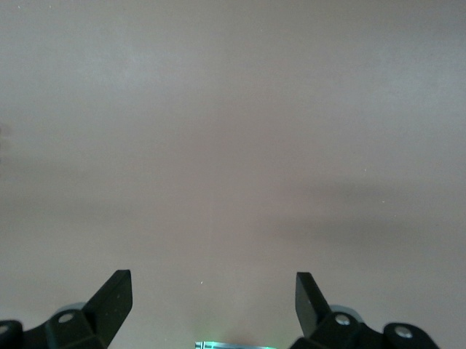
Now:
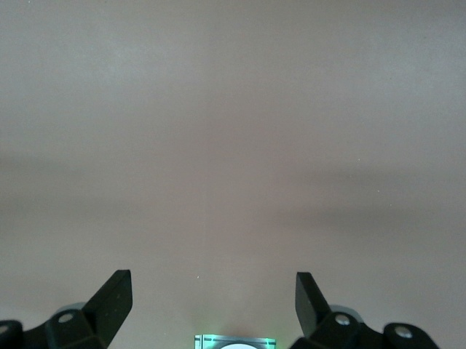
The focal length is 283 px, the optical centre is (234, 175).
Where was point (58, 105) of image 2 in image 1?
[72, 107]
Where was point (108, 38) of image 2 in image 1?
[125, 43]
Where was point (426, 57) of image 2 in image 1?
[432, 73]
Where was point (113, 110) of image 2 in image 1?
[126, 113]
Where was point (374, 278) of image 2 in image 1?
[377, 288]
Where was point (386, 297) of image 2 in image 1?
[389, 309]
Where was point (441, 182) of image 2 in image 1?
[445, 195]
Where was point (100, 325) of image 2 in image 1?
on the gripper
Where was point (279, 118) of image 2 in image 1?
[288, 127]
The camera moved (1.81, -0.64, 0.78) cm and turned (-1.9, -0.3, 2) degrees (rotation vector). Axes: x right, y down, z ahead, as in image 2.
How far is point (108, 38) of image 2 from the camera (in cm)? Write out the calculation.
In image 1: (125, 43)
Lens distortion: small
With the camera's turn undone = (125, 43) rotated by (1.9, 0.3, -2) degrees = (120, 36)
Parallax in x = 120 − 108 = 12 px
Pixels from centre = 120 − 234 = -114 px
Depth = (focal length × move right − pixels from centre × move ahead) / parallax = (283 × 1.81 − (-114) × 0.78) / 12 = (512.23 − (-88.92)) / 12 = 601.15 / 12 = 50.1 cm
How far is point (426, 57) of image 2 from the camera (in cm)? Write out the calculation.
In image 1: (432, 73)
Lens distortion: small
With the camera's turn undone = (432, 73) rotated by (1.9, 0.3, -2) degrees = (433, 55)
Parallax in x = 433 − 426 = 7 px, too small to triangulate
Depth by eye ≈ 50.5 cm
